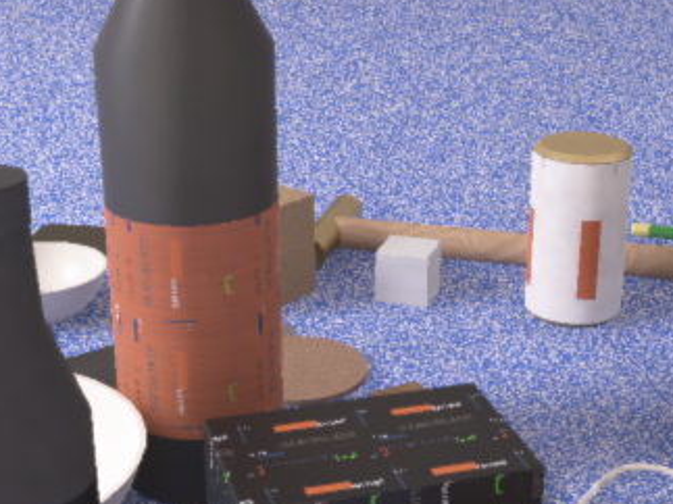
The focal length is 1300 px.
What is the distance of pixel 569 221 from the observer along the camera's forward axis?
0.854m

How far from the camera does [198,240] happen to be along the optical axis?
24.56 inches

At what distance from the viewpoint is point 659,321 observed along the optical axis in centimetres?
89.3

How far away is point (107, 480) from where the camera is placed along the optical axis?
2.136 feet

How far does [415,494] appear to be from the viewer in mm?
552

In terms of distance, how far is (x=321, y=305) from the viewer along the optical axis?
923mm

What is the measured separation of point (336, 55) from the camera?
1.681 metres

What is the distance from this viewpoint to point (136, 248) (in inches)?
24.88

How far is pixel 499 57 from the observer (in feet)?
5.468
